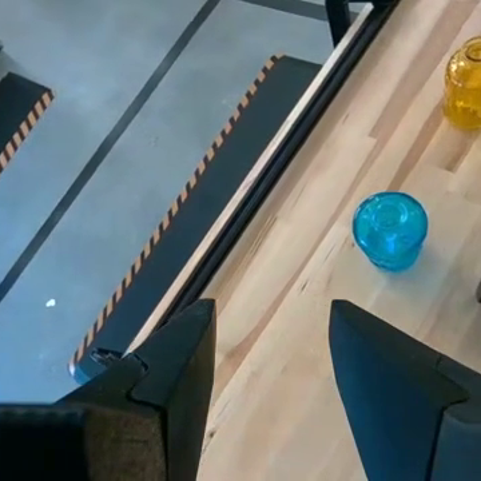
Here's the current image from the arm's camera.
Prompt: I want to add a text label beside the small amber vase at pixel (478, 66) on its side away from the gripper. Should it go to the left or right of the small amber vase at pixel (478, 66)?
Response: Right.

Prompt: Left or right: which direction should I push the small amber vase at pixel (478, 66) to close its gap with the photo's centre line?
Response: Left.

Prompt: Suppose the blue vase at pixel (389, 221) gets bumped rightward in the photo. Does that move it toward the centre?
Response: No.

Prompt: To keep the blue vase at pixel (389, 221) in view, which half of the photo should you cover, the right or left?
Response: Left.

